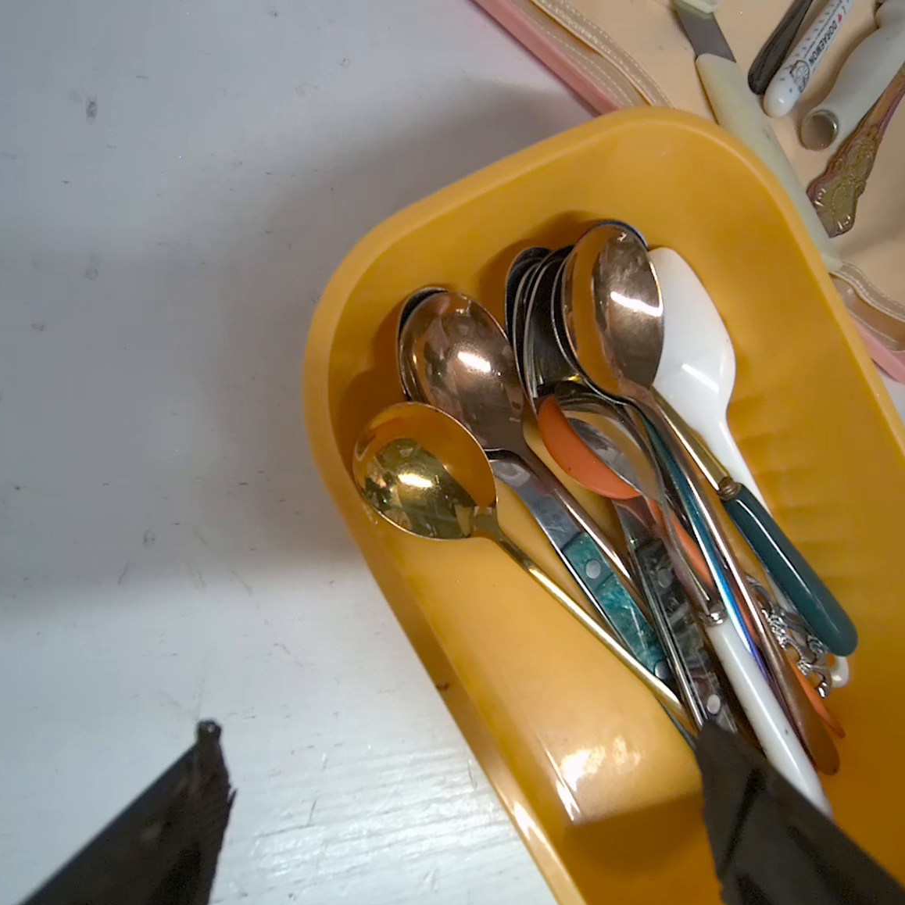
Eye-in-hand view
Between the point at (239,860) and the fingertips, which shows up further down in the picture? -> the point at (239,860)
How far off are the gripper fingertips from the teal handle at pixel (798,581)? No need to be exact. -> around 17 centimetres
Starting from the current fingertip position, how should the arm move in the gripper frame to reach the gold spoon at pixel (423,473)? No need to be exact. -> 1 centimetre left; 1 centimetre up; 8 centimetres forward
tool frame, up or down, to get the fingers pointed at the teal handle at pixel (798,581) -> down
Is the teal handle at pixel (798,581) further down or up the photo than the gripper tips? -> up
